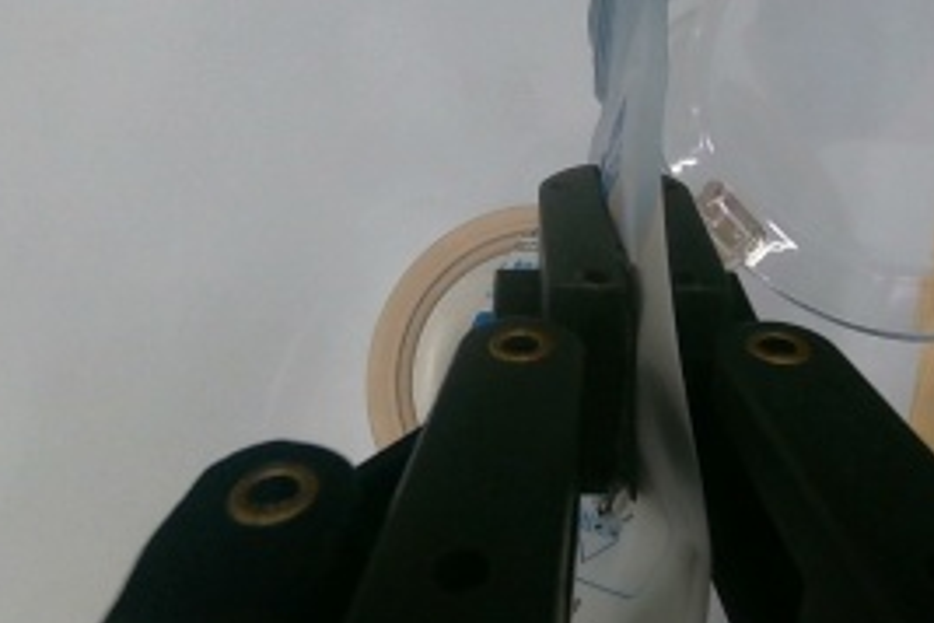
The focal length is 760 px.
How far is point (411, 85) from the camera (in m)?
0.27
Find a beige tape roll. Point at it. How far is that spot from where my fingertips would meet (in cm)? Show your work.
Where the fingertips would meet: pixel (623, 262), depth ~ 11.2 cm
Beige tape roll: pixel (439, 292), depth ~ 16.8 cm
Forward = object depth - fingertip depth = 16.8 - 11.2 = 5.6 cm
Right of the fingertips ~ -3.6 cm
Down from the fingertips ~ 0.8 cm
Distance = sqrt(forward**2 + right**2 + down**2) = sqrt(5.6**2 + (-3.6)**2 + 0.8**2) = 6.7 cm
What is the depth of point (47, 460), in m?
0.23
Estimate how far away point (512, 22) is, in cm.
28.4
